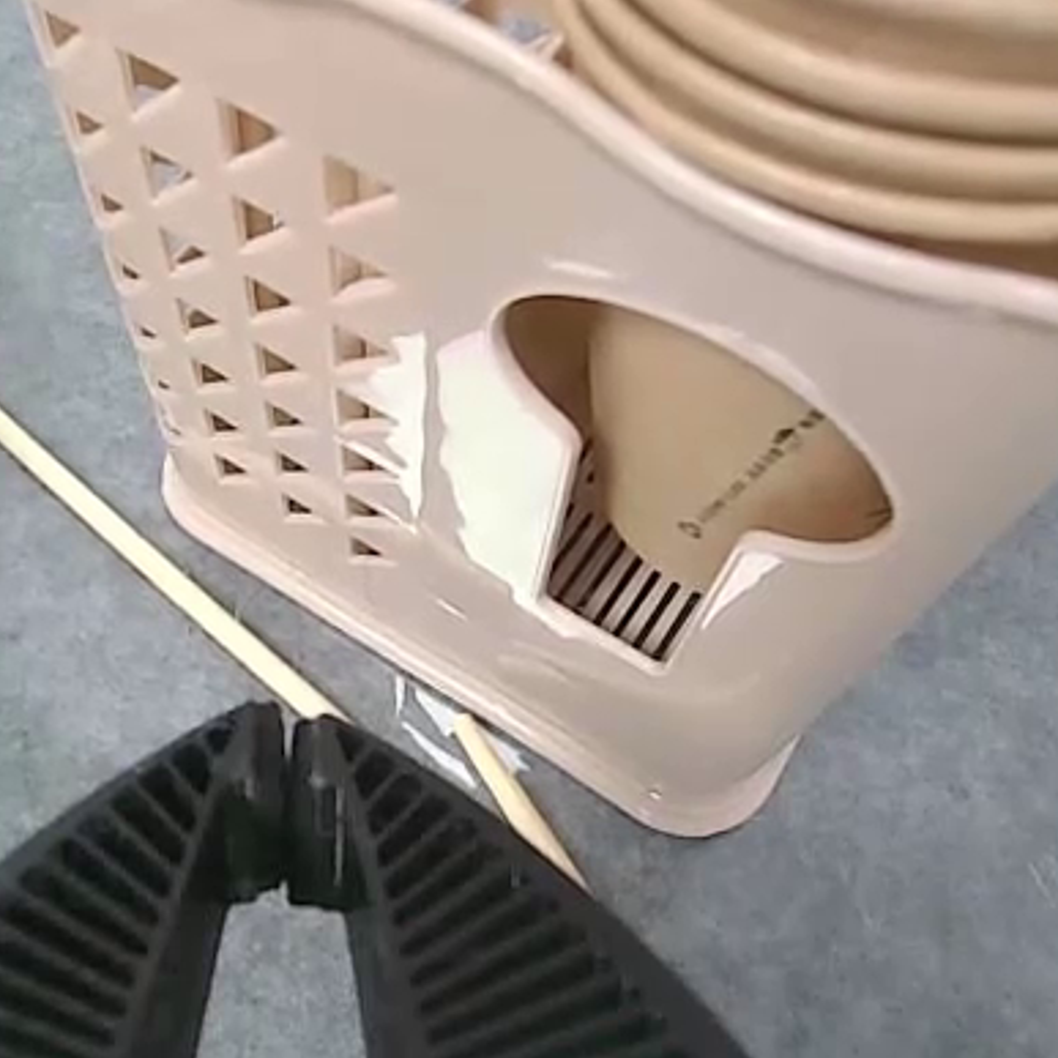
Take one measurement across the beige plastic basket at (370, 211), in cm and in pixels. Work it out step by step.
Actual size ≈ 13.2 cm
Opposite edges: (33, 17), (961, 570)
Size in the image = √((961 - 33)² + (570 - 17)²) = 1080 px
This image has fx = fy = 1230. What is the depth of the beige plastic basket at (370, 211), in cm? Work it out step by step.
Distance = focal length × actual size / size in the image = 1230 × 13.2 / 1080 = 15.0 cm
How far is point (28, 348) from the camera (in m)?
0.295
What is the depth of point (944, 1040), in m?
0.222
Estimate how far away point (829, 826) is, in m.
0.241
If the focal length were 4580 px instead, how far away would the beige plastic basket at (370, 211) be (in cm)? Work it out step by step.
Distance = focal length × actual size / size in the image = 4580 × 13.2 / 1080 = 56.0 cm
